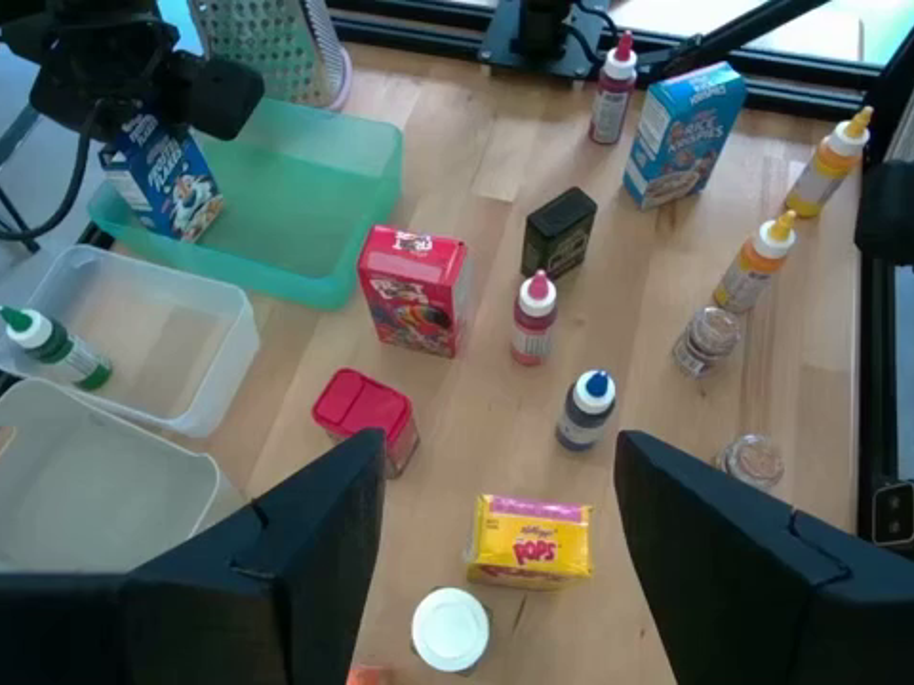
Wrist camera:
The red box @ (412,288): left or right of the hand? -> From the hand's current position, the red box @ (412,288) is to the left.
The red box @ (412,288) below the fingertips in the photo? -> No.
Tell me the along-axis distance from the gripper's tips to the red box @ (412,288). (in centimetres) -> Along the gripper's pointing direction, the red box @ (412,288) lies ahead of the fingertips by 35.1 centimetres.
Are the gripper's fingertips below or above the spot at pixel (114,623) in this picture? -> In the picture, the gripper's fingertips are above the spot at pixel (114,623).
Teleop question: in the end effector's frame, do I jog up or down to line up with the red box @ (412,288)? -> To aim directly at the red box @ (412,288), the end effector must shift, in its own frame, down.
